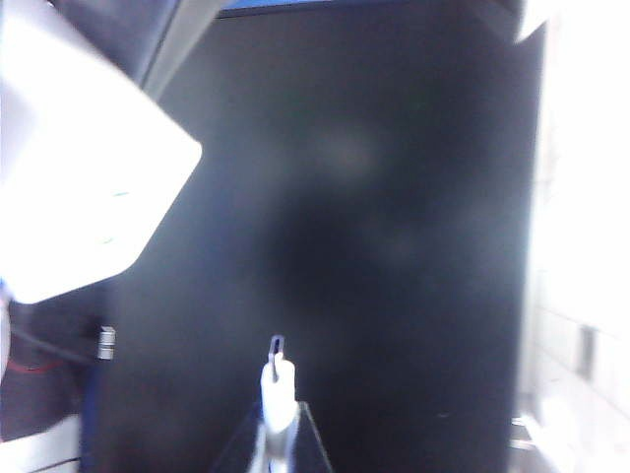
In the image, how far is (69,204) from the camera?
8.6 cm

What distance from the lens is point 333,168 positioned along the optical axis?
0.356 metres

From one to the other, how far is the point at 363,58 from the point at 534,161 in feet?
0.490

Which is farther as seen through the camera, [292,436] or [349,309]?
[349,309]

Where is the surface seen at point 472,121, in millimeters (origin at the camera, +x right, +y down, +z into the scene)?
(111, -83, 328)

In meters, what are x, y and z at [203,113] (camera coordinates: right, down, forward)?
(-0.104, -0.108, 0.398)

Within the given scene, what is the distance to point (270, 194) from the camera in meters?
0.373

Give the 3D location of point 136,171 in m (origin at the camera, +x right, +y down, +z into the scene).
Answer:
(-0.037, -0.013, 0.091)

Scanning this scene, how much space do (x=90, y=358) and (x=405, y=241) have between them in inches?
13.38

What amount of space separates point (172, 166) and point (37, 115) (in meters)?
0.027

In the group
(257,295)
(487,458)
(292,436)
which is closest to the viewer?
(292,436)

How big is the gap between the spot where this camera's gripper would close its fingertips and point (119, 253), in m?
0.052

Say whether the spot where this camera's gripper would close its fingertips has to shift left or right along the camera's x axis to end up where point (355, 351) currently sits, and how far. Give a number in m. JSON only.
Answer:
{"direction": "right", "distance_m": 0.036}

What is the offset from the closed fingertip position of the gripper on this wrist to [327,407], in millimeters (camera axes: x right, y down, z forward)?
(14, 97, 253)

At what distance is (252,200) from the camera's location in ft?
1.239

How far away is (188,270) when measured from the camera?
0.395 m

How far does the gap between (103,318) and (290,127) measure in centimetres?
28.4

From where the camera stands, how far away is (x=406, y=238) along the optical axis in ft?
1.106

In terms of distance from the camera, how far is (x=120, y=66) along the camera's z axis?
96 millimetres

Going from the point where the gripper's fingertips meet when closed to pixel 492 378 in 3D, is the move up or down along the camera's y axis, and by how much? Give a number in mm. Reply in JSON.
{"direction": "down", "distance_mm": 63}

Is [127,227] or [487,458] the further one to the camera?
[487,458]

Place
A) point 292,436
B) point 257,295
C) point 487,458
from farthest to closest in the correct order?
1. point 257,295
2. point 487,458
3. point 292,436

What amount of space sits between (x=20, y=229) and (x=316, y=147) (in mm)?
289

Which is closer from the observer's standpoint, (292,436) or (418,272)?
(292,436)

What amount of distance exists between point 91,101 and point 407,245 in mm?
278

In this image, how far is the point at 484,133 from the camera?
326mm

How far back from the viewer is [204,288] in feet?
1.276
